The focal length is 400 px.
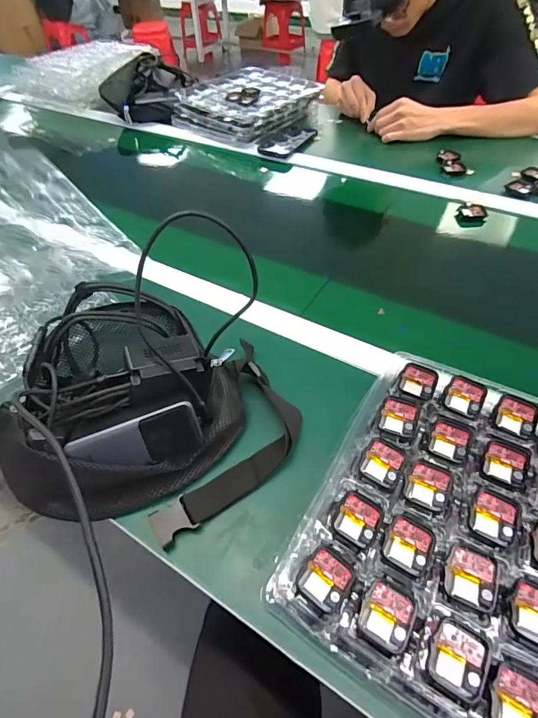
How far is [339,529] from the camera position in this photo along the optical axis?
1.119 ft

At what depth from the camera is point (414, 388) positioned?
1.405ft

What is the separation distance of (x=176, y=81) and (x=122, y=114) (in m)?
0.20

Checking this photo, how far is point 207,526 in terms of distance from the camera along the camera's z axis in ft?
1.30

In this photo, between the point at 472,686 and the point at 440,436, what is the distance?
194 millimetres

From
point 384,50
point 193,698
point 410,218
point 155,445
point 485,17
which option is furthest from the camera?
point 410,218

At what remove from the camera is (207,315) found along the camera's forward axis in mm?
582

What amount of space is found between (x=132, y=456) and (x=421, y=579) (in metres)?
0.29

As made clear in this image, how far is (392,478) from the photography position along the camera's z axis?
1.218 feet

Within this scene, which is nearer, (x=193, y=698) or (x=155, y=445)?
(x=193, y=698)

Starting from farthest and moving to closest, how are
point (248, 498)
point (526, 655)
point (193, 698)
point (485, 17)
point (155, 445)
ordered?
point (485, 17), point (155, 445), point (193, 698), point (248, 498), point (526, 655)

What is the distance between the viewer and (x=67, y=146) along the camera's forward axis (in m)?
1.24

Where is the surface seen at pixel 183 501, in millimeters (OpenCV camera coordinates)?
(-86, 144, 406)

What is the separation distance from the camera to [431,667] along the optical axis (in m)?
0.29

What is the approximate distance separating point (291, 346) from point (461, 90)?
0.93 meters

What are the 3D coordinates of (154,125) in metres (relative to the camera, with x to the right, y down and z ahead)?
(-0.297, -0.604, 1.042)

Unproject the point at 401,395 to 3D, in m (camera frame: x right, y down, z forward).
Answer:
(0.140, 0.038, 0.426)

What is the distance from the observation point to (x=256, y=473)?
423 millimetres

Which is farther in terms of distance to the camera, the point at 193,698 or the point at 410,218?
the point at 410,218

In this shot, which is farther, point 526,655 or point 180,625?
point 180,625

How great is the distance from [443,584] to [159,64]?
1.25 m

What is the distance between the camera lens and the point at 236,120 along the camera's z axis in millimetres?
923

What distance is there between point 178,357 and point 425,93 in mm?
1082
